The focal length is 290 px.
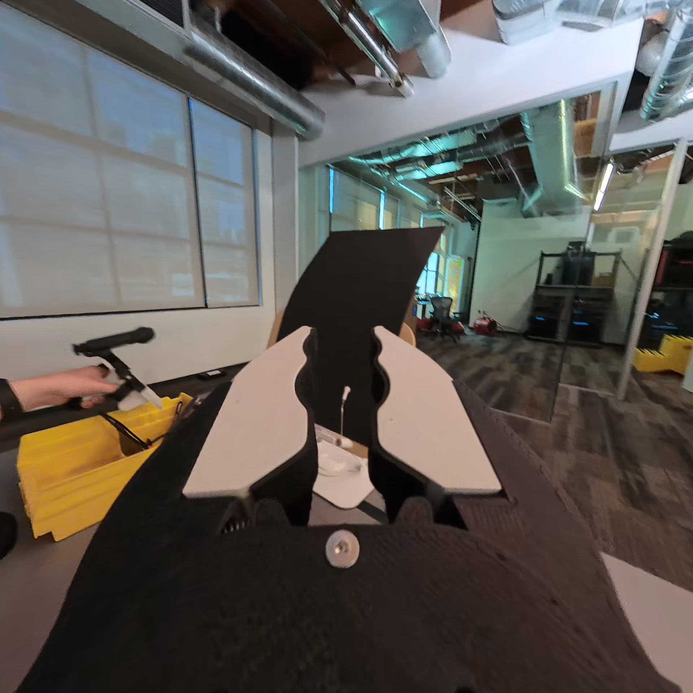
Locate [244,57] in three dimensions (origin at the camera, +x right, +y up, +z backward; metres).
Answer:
(-0.830, 2.353, -2.368)

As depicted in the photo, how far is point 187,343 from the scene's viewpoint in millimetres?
3080

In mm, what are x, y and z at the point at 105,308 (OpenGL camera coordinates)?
(-2117, 331, -2555)

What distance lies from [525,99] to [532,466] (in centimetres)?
299.6

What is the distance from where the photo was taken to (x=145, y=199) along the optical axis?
266.9cm

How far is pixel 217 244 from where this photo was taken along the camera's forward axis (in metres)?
3.259

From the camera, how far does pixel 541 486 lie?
0.064m

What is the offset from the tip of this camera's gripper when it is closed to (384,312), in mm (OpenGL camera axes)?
(69, 53, -367)

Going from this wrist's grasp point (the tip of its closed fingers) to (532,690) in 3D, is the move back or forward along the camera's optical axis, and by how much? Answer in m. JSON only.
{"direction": "back", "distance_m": 0.108}

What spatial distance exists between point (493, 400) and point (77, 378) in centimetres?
311.0

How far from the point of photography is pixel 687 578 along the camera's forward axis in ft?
3.814

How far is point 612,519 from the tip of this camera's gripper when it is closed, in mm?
2045

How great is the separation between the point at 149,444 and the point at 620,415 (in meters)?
3.549

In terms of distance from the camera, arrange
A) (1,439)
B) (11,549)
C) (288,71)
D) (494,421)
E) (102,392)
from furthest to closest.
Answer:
(288,71) > (1,439) > (102,392) > (11,549) > (494,421)

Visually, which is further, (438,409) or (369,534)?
(438,409)

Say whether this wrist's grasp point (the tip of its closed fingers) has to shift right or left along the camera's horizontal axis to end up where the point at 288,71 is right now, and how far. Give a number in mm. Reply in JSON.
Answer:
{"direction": "left", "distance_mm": 630}

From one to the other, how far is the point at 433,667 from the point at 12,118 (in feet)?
11.241

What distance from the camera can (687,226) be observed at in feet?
13.840

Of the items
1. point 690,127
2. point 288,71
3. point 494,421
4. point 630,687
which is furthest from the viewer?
point 288,71

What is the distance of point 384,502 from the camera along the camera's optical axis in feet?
1.778

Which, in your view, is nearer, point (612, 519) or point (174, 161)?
point (612, 519)

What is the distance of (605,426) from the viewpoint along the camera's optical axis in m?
2.430

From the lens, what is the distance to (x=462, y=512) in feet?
0.195

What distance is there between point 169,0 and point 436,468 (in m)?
3.027

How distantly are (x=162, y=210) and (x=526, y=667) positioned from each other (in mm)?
3549

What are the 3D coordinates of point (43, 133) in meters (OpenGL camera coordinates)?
(-2.206, 1.547, -2.115)
